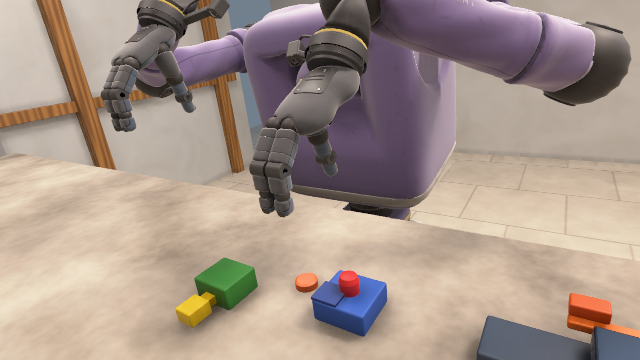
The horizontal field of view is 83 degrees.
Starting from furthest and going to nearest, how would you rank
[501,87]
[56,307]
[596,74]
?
[501,87]
[56,307]
[596,74]

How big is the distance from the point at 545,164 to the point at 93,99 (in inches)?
134.09

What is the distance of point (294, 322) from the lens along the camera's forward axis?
384 mm

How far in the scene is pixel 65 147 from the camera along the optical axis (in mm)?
2364

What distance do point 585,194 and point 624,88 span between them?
0.92 metres

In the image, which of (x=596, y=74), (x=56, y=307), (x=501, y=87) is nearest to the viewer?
(x=596, y=74)

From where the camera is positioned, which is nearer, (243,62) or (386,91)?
(386,91)

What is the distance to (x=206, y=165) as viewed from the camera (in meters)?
3.34

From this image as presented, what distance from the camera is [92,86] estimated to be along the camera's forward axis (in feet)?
8.07

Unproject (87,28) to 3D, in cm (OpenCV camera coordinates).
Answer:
(-154.3, -100.6, 239.7)

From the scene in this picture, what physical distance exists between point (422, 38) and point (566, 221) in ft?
7.20

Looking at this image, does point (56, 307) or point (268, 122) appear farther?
point (56, 307)

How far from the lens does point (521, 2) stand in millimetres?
2758

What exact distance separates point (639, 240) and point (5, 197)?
2.60m

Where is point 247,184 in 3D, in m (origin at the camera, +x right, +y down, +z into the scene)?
(-0.651, 0.040, 3.244)

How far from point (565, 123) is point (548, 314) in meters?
3.12

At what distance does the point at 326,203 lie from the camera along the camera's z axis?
8.791 ft

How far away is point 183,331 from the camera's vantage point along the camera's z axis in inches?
15.35

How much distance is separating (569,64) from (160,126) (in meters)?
2.98

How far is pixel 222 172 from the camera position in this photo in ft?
11.52

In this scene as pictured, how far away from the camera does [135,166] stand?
9.098ft

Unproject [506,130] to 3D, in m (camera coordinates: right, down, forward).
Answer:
(1.618, -0.429, 3.133)

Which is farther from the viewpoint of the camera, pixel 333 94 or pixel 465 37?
pixel 465 37
